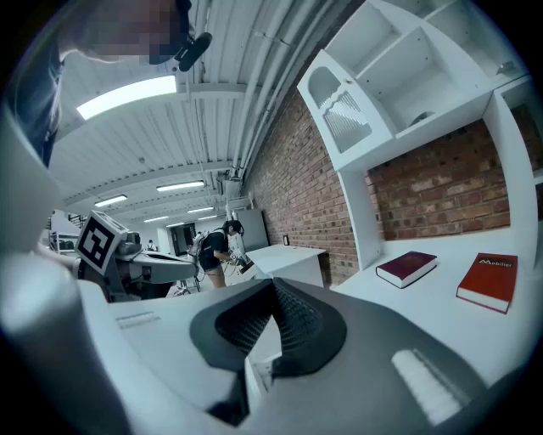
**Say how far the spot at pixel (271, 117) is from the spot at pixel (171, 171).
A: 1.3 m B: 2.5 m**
B: 2.5 m

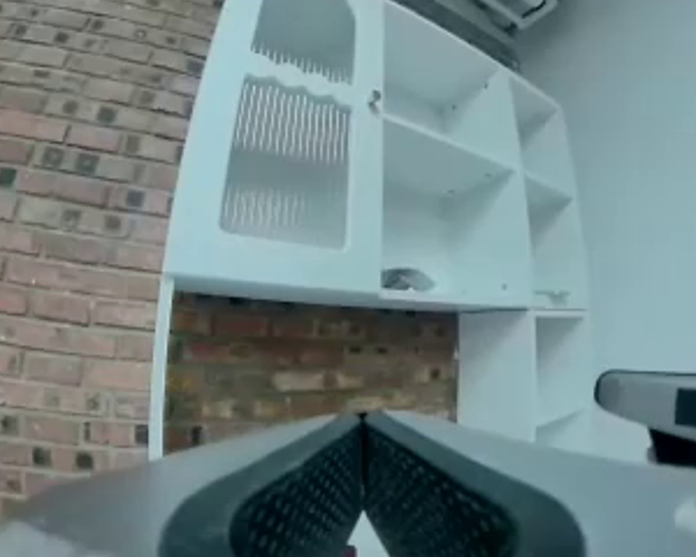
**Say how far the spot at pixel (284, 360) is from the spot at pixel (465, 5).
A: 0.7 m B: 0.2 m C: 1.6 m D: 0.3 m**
C: 1.6 m

